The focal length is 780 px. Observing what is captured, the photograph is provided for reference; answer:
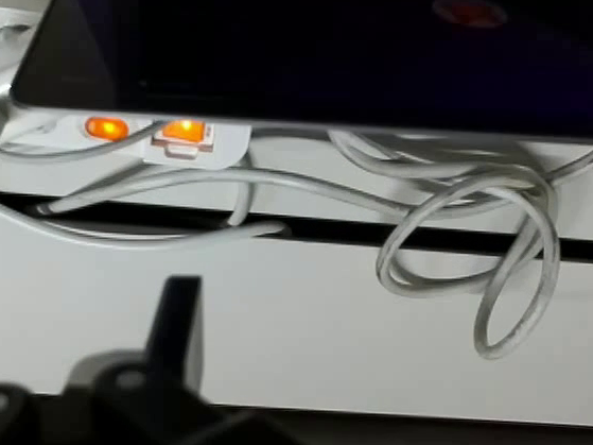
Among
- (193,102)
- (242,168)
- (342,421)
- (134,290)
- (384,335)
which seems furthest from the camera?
(342,421)

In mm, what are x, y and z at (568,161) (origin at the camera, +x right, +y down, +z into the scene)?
(166, -37, 484)

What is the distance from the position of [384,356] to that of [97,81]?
15.21 inches

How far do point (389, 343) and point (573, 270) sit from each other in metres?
0.134

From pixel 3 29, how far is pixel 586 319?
0.424 meters

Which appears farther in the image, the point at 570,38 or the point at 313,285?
the point at 313,285

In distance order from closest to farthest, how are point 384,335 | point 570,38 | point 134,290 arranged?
point 570,38, point 134,290, point 384,335

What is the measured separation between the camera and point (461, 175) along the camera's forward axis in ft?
1.496

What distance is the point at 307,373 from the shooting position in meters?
0.571

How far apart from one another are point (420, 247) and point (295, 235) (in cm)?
8.3

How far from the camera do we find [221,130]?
40.6 cm

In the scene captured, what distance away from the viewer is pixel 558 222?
51.1cm

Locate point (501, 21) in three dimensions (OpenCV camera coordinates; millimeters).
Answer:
(76, -74, 291)

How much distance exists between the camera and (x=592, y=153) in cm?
48.0

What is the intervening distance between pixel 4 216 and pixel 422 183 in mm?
256

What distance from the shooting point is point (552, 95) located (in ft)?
0.817

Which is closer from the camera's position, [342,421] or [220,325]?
[220,325]

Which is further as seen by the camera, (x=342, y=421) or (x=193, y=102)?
(x=342, y=421)

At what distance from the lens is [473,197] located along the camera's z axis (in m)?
0.485

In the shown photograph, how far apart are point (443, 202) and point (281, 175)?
0.097 metres

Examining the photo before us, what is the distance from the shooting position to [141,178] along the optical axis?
44.8 cm

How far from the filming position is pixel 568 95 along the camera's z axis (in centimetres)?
25.0

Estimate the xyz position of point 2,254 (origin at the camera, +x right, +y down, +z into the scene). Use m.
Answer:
(-0.190, 0.021, 0.496)
